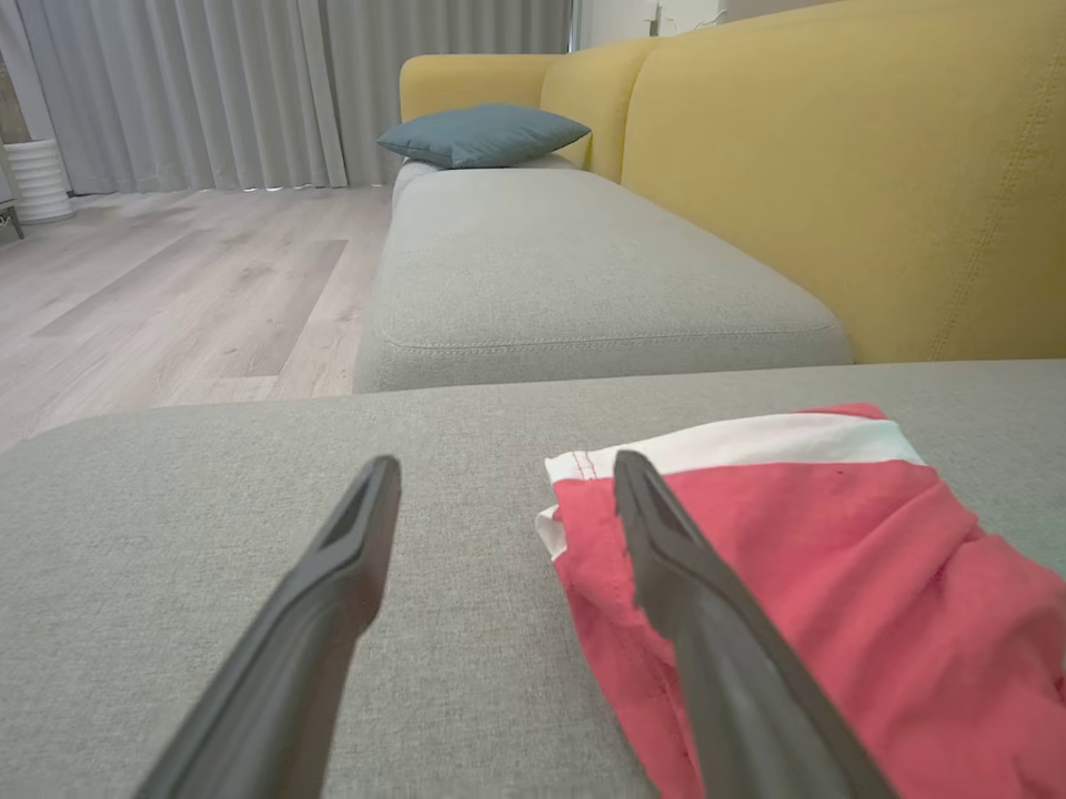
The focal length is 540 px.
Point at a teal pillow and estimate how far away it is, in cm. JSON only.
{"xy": [496, 134], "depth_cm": 150.5}
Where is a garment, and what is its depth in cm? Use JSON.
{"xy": [921, 617], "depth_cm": 15.7}
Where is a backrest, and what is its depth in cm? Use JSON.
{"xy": [945, 151], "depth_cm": 52.0}
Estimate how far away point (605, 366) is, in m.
0.560
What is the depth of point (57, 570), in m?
0.242
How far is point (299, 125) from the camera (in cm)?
320.6
